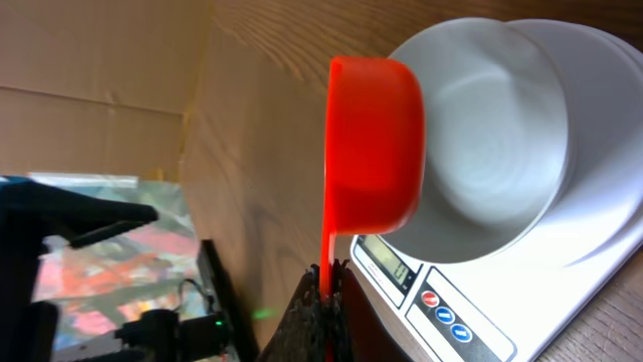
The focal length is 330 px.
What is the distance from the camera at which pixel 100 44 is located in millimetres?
715

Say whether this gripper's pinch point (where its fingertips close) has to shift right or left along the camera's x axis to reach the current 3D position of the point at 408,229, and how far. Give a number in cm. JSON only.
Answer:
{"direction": "right", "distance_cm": 5.3}

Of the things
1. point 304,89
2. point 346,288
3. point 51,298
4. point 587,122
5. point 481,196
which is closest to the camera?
point 346,288

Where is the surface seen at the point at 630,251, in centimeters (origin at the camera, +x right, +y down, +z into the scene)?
(14.3, 3.3, 14.8)

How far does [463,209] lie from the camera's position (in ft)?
0.626

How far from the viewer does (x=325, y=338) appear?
7.3 cm

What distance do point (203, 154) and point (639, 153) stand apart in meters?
0.741

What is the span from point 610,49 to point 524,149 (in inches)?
2.08

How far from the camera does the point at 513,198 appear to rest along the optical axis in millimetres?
167

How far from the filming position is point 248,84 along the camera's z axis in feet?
1.840

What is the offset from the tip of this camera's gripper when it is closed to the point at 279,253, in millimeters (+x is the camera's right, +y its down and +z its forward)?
(-52, 67, 350)

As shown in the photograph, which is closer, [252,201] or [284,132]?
[284,132]

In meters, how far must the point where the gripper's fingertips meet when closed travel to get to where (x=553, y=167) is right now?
0.129

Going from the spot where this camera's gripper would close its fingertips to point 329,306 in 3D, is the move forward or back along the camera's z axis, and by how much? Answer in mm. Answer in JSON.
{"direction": "back", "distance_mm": 17}

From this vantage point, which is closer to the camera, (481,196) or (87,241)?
(481,196)

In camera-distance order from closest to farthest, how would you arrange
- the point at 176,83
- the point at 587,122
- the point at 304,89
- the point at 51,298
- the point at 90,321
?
the point at 587,122 < the point at 304,89 < the point at 176,83 < the point at 51,298 < the point at 90,321

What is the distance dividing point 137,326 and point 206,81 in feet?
1.767

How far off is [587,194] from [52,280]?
1.255 m

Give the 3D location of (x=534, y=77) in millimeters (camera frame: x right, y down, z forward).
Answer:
(100, -47, 149)

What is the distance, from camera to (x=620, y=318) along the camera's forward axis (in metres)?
0.164

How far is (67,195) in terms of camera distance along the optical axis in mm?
212

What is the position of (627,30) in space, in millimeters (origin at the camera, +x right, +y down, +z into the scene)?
(159, -77, 167)

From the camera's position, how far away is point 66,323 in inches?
41.71

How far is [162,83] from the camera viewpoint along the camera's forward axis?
81.7 centimetres

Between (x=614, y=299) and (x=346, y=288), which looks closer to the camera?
(x=346, y=288)

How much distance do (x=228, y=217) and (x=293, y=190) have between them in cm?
23.4

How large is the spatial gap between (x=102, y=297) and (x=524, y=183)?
1.285m
